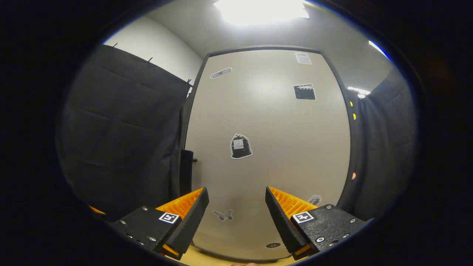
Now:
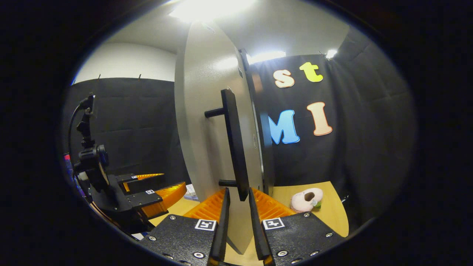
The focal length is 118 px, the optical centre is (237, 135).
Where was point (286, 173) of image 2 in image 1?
hidden
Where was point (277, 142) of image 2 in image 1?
hidden
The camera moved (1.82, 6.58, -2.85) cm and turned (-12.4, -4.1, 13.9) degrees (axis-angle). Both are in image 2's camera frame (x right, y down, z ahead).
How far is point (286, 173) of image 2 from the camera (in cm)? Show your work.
Match in image 1: hidden, so can't triangulate
Depth ≈ 78.0 cm
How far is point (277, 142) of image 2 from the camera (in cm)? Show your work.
Match in image 1: hidden, so can't triangulate
Depth ≈ 83.0 cm
